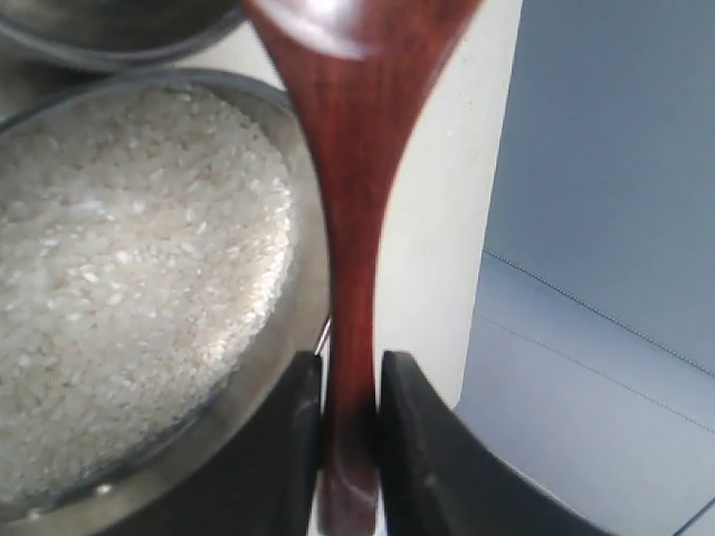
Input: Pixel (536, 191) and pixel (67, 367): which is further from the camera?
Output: pixel (536, 191)
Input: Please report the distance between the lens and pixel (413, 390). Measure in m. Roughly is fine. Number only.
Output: 0.10
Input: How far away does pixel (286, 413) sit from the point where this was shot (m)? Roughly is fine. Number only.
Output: 0.09
